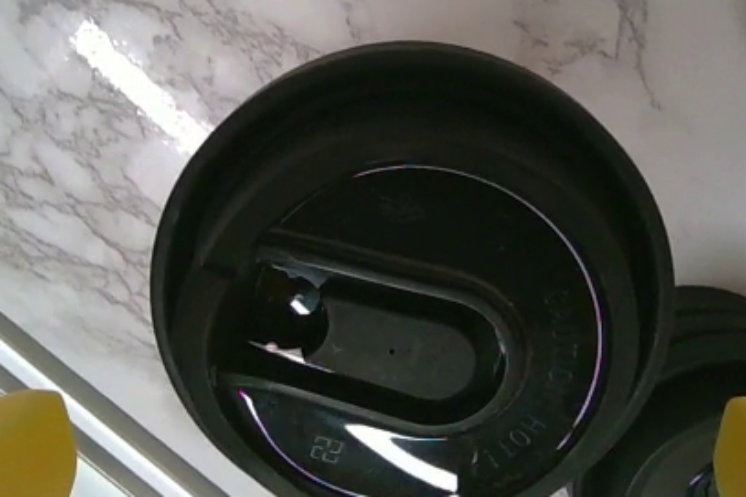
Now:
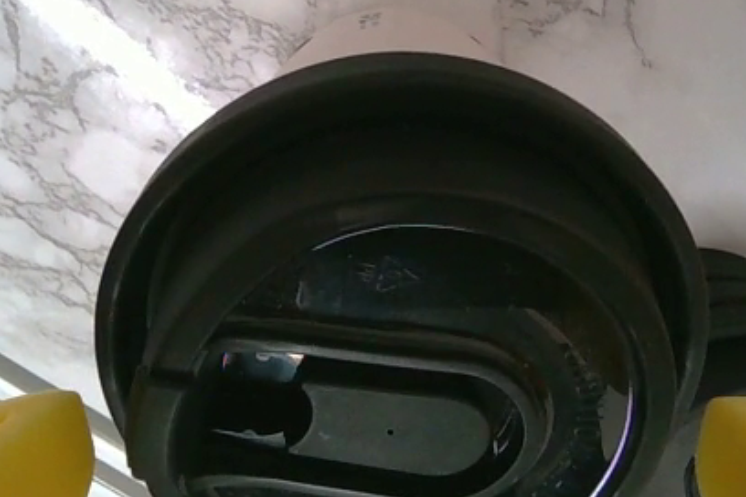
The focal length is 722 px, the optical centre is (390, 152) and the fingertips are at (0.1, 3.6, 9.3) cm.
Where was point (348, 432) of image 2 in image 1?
[356, 347]
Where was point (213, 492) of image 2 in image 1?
[236, 392]
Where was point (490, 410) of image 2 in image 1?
[478, 341]
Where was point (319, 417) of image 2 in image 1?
[333, 330]
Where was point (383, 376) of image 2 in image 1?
[392, 298]
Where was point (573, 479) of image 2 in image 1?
[547, 421]
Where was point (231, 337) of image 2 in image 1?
[269, 246]
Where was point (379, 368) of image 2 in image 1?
[389, 290]
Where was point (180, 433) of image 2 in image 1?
[218, 328]
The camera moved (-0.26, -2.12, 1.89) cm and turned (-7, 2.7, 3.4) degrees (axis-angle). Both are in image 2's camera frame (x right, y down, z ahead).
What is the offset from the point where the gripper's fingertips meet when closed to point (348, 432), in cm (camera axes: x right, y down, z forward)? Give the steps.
Match in image 1: (356, 347)
Lens distortion: small
Without the rotation = (356, 347) rotated by (7, -2.7, -3.4) degrees = (332, 258)
Shift in y = 258 − 432 = -174 px
Pixels from centre = 258 − 152 = 106 px
Depth = (focal length × move down − pixels from centre × move ahead) / shift = (722 × (-2.12) − 106 × 1.89) / (-174) = (-1530.64 − 200.34) / (-174) = -1730.98 / (-174) = 9.9 cm
Right of the camera = (x − centre x) × depth / focal length = (348 − 390) × 9.9 / 722 = -0.6 cm
Down from the camera = (y − centre y) × depth / focal length = (432 − 152) × 9.9 / 722 = 3.8 cm
From the fingertips = (right, down, depth) − fingertips = (-0.6, 3.8, 9.9) − (0.1, 3.6, 9.3) = (-0.7, 0.2, 0.6) cm
Between the fingers? yes
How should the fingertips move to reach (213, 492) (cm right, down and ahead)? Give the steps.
Match in image 1: (236, 392)
Lens distortion: small
Without the rotation = (236, 392) rotated by (7, -2.7, -3.4) degrees = (217, 309)
Shift in y = 309 − 492 = -183 px
Pixels from centre = 309 − 152 = 157 px
Depth = (focal length × move down − pixels from centre × move ahead) / shift = (722 × (-2.12) − 157 × 1.89) / (-183) = (-1530.64 − 296.73) / (-183) = -1827.37 / (-183) = 10.0 cm
Right of the camera = (x − centre x) × depth / focal length = (213 − 390) × 10.0 / 722 = -2.5 cm
Down from the camera = (y − centre y) × depth / focal length = (492 − 152) × 10.0 / 722 = 4.7 cm
From the fingertips = (right, down, depth) − fingertips = (-2.5, 4.7, 10.0) − (0.1, 3.6, 9.3) = (-2.6, 1.1, 0.7) cm
Between the fingers? maybe
